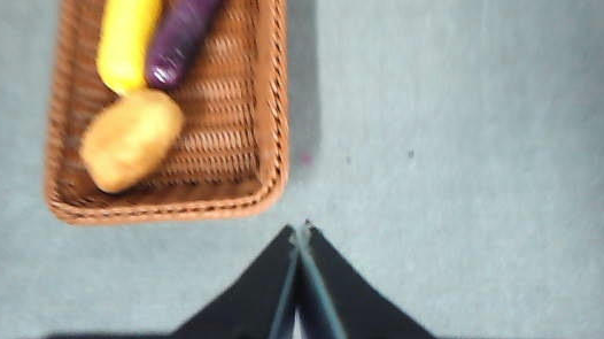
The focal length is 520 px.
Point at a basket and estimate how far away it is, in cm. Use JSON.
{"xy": [263, 35], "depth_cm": 43.5}
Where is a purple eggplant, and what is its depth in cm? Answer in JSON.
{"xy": [191, 13], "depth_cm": 43.7}
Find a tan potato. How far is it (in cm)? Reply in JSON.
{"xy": [132, 139], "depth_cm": 39.6}
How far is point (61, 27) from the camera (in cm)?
43.3
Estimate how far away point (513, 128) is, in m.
0.431
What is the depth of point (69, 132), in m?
0.421
